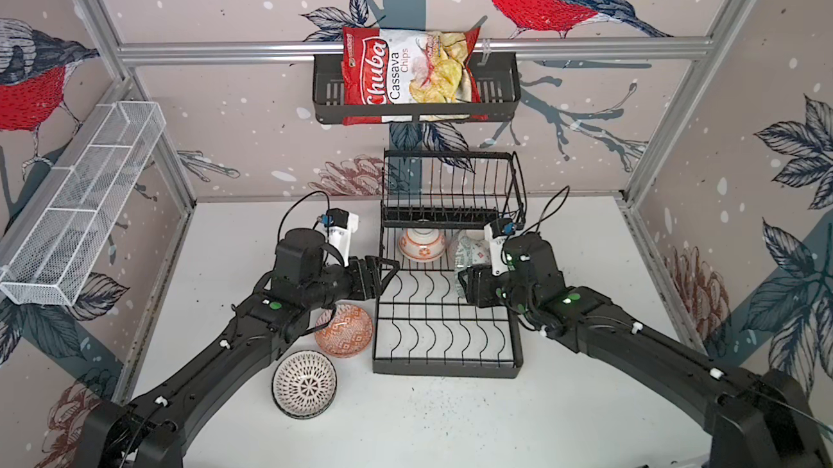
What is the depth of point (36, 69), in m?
0.762
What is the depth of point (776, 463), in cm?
42.8
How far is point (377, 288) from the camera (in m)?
0.726
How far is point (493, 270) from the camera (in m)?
0.772
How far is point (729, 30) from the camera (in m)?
0.896
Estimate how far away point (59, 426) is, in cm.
79.8
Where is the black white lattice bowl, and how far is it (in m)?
(303, 383), 0.866 m
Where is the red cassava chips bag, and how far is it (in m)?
(380, 66), 0.882 m
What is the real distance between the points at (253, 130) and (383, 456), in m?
0.777
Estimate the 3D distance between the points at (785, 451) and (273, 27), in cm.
99.0
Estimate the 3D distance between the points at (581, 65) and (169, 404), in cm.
98.9
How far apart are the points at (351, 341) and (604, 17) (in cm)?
82.7
